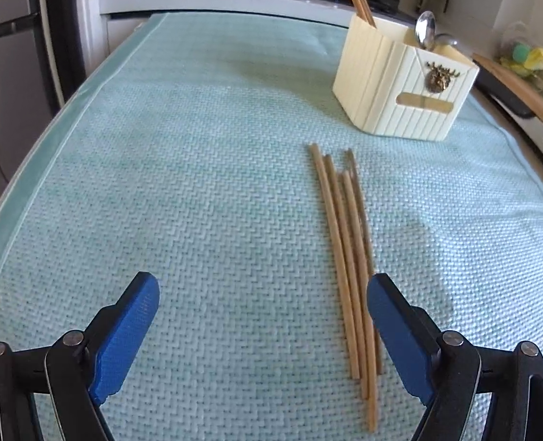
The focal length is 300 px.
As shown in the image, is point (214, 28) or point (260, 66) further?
point (214, 28)

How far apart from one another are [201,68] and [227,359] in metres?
0.395

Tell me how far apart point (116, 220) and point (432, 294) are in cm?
26.5

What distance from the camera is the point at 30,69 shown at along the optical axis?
22.72 inches

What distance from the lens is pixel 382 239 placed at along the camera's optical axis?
0.250 meters

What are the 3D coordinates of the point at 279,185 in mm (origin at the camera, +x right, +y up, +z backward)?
(8, 31, -269)

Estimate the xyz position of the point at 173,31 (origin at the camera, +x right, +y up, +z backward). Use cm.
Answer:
(-19.9, 38.2, -49.8)

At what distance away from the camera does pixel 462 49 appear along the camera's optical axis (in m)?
0.660

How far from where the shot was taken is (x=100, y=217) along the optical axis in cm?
21.7

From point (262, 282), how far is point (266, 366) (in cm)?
6.0

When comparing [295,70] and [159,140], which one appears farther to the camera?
[295,70]

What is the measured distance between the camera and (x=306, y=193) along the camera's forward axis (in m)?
0.269

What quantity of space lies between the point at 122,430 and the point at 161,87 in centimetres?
37.8

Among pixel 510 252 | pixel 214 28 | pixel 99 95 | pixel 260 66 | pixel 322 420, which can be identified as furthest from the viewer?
pixel 214 28

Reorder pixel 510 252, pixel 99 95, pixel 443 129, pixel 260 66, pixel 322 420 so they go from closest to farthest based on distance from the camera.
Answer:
1. pixel 322 420
2. pixel 510 252
3. pixel 99 95
4. pixel 443 129
5. pixel 260 66

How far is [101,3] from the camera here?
53.4cm

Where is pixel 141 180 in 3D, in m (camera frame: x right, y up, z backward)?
(-0.116, 0.034, -0.249)

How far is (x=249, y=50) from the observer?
466 mm

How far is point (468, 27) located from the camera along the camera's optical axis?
790 millimetres

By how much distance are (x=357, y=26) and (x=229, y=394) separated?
1.310 ft

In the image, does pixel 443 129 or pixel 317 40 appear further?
pixel 317 40

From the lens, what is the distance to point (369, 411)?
0.156 metres
